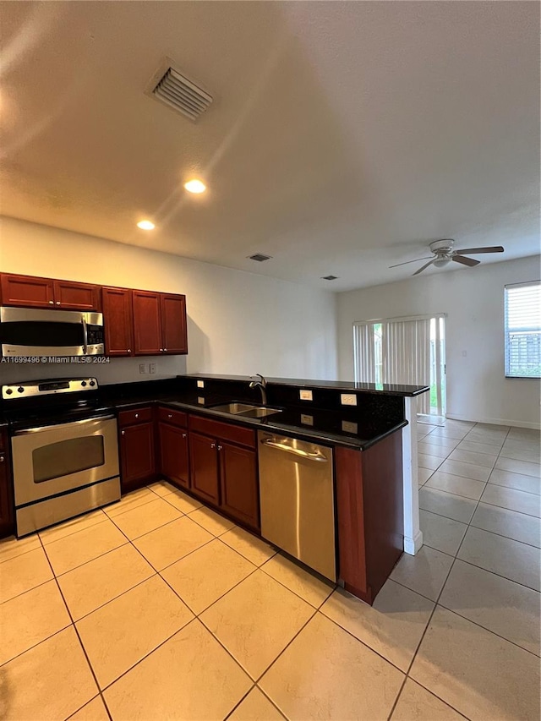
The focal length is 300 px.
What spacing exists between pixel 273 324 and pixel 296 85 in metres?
4.04

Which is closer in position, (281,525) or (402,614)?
(402,614)

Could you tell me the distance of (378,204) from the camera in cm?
275

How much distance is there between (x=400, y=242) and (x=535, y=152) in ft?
5.65

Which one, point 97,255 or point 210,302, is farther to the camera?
point 210,302

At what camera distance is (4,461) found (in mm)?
2260

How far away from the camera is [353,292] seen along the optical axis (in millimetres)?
6688

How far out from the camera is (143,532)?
7.75 ft

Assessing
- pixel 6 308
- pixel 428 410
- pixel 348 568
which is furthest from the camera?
pixel 428 410

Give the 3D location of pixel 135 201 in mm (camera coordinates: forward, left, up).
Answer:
(2523, 1151, 1356)

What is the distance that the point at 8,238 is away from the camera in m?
2.76

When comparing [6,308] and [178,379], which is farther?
[178,379]

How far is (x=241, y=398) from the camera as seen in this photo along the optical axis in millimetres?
3098

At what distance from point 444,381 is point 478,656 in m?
4.87

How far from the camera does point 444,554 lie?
2.03 metres

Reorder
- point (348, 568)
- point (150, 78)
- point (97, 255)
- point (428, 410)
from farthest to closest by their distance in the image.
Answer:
point (428, 410), point (97, 255), point (348, 568), point (150, 78)

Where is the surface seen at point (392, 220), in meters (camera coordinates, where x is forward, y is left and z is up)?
(3.08, -1.27, 1.46)

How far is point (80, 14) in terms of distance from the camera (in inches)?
44.0

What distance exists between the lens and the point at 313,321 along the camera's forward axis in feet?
20.7

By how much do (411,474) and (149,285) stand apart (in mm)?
3494

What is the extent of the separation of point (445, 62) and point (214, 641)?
9.71 ft

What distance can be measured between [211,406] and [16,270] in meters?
2.26

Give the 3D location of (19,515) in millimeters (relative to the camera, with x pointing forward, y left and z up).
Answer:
(2311, 1959, -1209)
